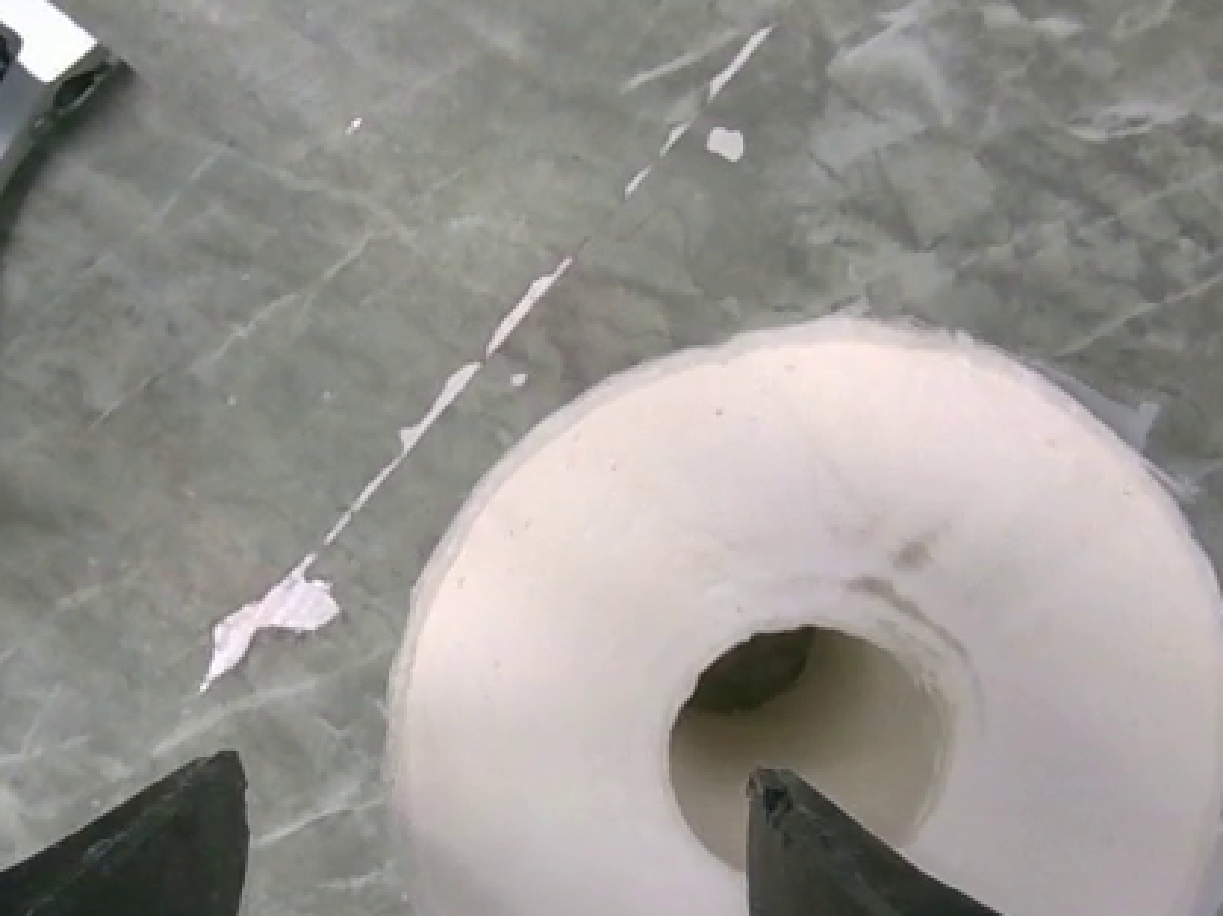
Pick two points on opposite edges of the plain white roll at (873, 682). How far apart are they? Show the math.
Real size ≈ 10.9 cm
Edges: (406, 873), (1198, 551)
Size in pixels = √((1198 − 406)² + (873 − 551)²) = 855 px
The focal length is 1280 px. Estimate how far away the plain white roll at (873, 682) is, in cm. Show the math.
Depth = focal length × real size ÷ size in pixels = 1280 × 10.9 ÷ 855 = 16.3 cm
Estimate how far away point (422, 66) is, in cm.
25.0
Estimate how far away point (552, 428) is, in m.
0.163
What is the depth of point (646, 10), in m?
0.246
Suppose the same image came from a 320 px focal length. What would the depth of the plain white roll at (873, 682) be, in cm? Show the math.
Depth = focal length × real size ÷ size in pixels = 320 × 10.9 ÷ 855 = 4.1 cm
